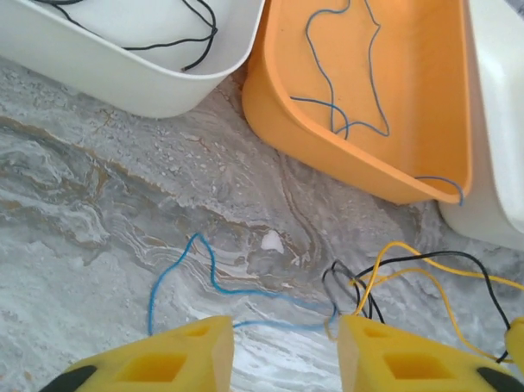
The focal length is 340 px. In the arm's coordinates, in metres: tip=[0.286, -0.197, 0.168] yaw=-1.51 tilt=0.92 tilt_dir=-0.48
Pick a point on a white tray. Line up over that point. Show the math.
White tray: pixel (39, 39)
Spot straight below the gripper: (149, 321)
Error right in the picture: about -0.082 m
Error up in the picture: about 0.135 m
Picture right, in the arm's axes = (cos(yaw), sin(yaw)) = (cos(-1.51), sin(-1.51)) = (0.061, -0.998)
Picture up, in the arm's axes = (-sin(yaw), cos(yaw)) = (0.998, 0.061)
Move = error right * picture right + error up * picture up = -0.082 * (0.061, -0.998) + 0.135 * (0.998, 0.061) = (0.130, 0.090) m
Goal = tip + move = (0.286, -0.197) + (0.130, 0.090) = (0.416, -0.107) m
Length of the move = sqrt(0.130^2 + 0.090^2) = 0.158 m
Lined up already (within 0.02 m)? 0.158 >= 0.02, so no
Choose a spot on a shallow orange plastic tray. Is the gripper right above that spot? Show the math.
Shallow orange plastic tray: pixel (426, 81)
Spot straight below the gripper: (149, 321)
Error right in the picture: about 0.286 m
Error up in the picture: about 0.278 m
Picture right, in the arm's axes = (cos(yaw), sin(yaw)) = (cos(-1.51), sin(-1.51)) = (0.061, -0.998)
Picture up, in the arm's axes = (-sin(yaw), cos(yaw)) = (0.998, 0.061)
Move = error right * picture right + error up * picture up = 0.286 * (0.061, -0.998) + 0.278 * (0.998, 0.061) = (0.295, -0.268) m
Goal = tip + move = (0.286, -0.197) + (0.295, -0.268) = (0.581, -0.465) m
Length of the move = sqrt(0.295^2 + (-0.268)^2) = 0.399 m
Lined up (within 0.02 m)? 0.399 >= 0.02, so no
